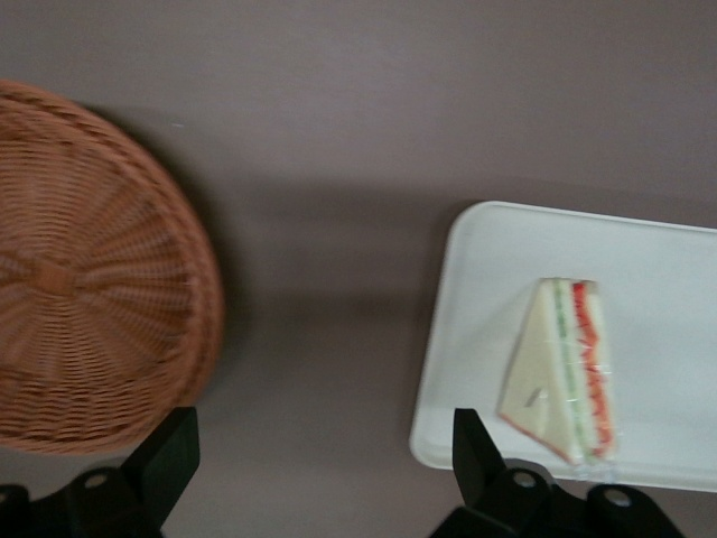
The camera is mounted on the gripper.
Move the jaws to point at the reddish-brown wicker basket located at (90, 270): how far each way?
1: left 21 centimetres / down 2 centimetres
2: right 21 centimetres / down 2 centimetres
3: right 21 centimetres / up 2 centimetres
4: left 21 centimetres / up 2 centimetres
4
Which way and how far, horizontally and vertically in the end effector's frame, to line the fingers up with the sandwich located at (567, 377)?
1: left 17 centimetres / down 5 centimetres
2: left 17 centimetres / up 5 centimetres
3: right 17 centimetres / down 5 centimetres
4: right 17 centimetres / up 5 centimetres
3
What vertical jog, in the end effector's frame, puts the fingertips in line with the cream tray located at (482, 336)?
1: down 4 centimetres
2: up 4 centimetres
1
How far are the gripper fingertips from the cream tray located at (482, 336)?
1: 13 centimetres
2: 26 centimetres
2
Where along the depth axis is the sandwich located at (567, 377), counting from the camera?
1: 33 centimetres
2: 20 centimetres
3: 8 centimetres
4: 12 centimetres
1
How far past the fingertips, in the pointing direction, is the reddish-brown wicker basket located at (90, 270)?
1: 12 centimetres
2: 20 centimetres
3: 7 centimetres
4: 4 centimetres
2
